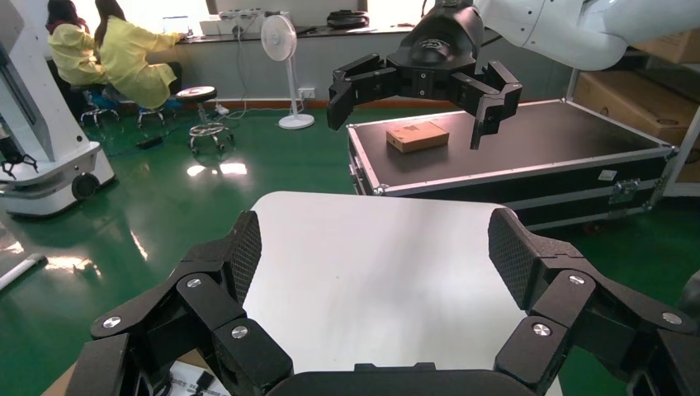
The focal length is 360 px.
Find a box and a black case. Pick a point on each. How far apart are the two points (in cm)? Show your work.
Box: at (412, 138), depth ≈ 161.4 cm
Black case: at (574, 169), depth ≈ 147.2 cm
Gap across the image ≈ 66.7 cm
Depth gap = 161.4 - 147.2 = 14.2 cm
Distance = √(gap across the image² + depth gap²) = √(66.7² + 14.2²) = 68.2 cm
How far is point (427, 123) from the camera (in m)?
1.754
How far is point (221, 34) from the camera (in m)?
3.481
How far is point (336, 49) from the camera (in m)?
3.236
